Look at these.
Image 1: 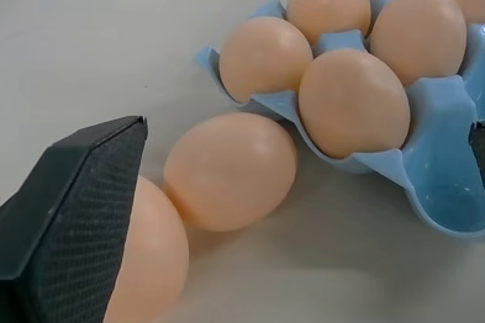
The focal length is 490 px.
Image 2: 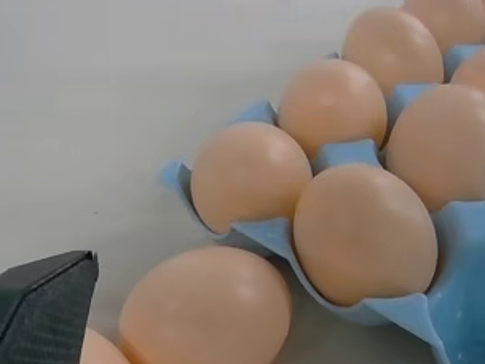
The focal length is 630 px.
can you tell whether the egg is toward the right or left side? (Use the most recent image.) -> right
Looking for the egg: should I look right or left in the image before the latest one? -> right
